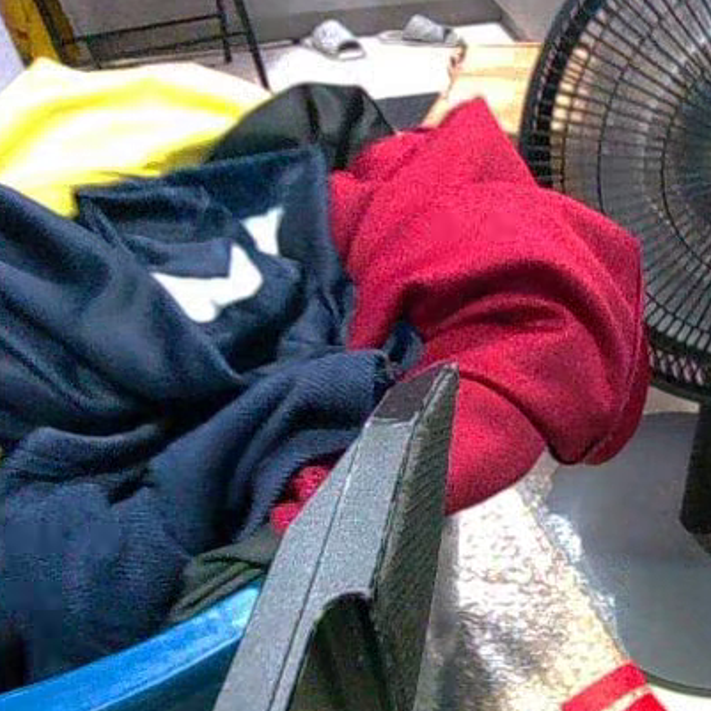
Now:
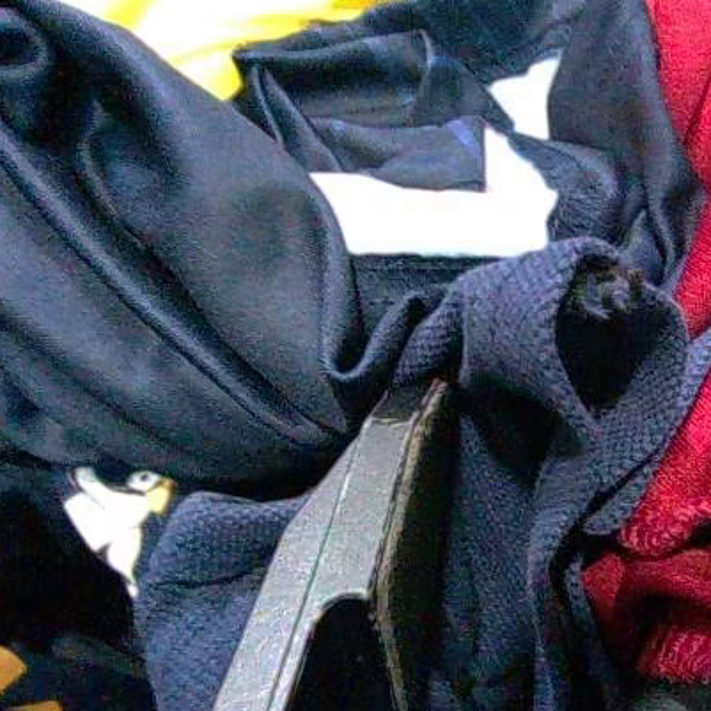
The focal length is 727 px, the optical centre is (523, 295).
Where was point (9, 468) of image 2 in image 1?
out of view
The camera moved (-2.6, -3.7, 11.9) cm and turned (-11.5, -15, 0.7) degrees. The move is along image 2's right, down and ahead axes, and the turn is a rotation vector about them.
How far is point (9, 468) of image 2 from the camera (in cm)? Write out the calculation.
In image 1: out of view, so can't triangulate
Depth ≈ 14.0 cm
